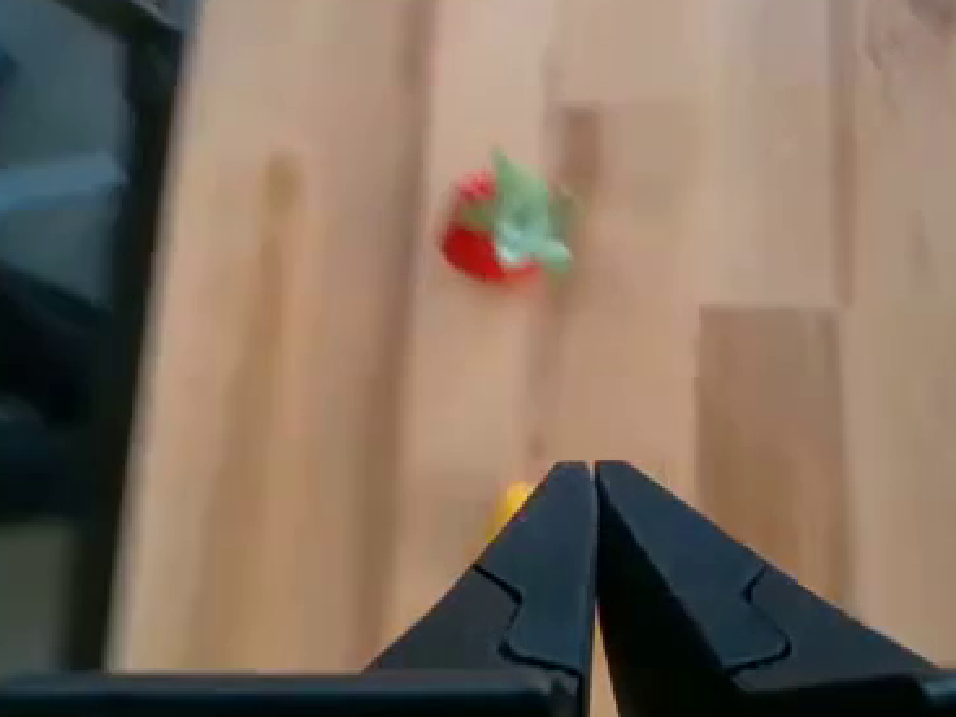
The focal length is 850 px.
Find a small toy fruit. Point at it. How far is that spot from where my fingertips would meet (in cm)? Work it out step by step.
Where the fingertips would meet: at (605, 488), depth ≈ 10.9 cm
Small toy fruit: at (502, 237), depth ≈ 22.7 cm
Ahead = object depth - fingertip depth = 22.7 - 10.9 = 11.8 cm
Right of the fingertips ≈ -1.6 cm
Down from the fingertips ≈ -4.7 cm
Total distance = sqrt(ahead^2 + right^2 + down^2) = sqrt(11.8^2 + (-1.6)^2 + (-4.7)^2) = 12.8 cm
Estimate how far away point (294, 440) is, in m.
0.262
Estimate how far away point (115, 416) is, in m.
0.277
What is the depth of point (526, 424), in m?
0.247
